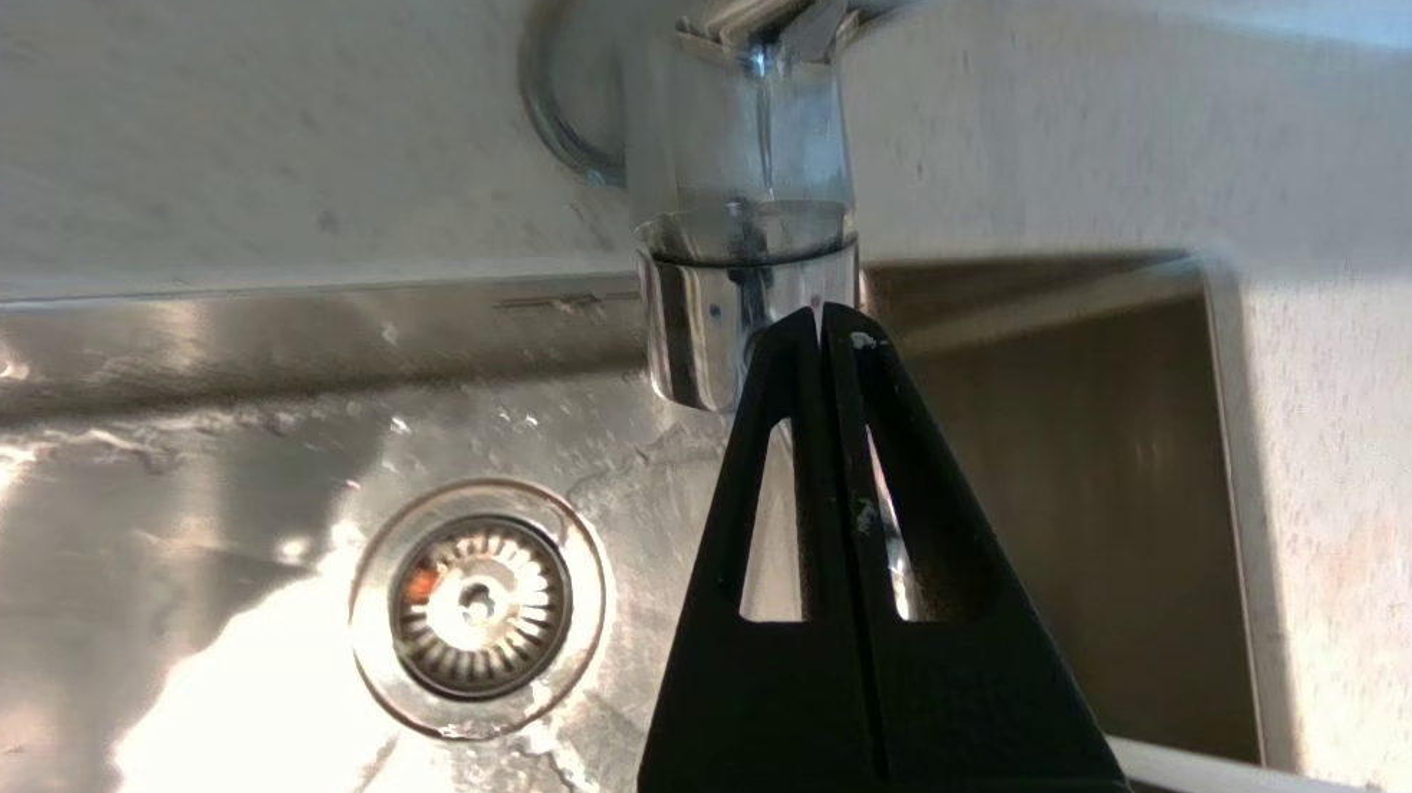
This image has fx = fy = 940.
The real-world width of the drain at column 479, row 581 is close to 11 centimeters.
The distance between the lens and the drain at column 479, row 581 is 43 centimeters.
